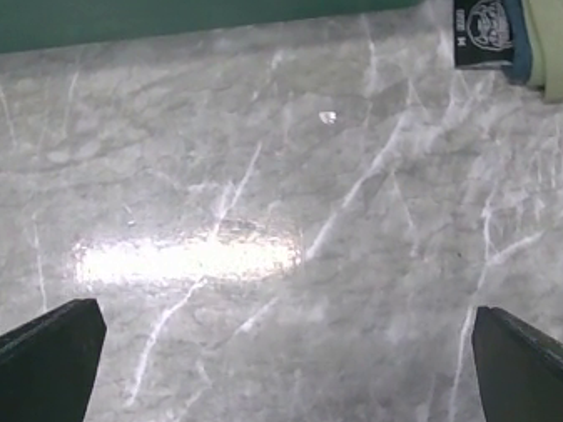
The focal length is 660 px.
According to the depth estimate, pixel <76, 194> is 308mm from the camera.
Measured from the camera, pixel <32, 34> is 292mm away.
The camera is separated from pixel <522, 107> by 308mm.
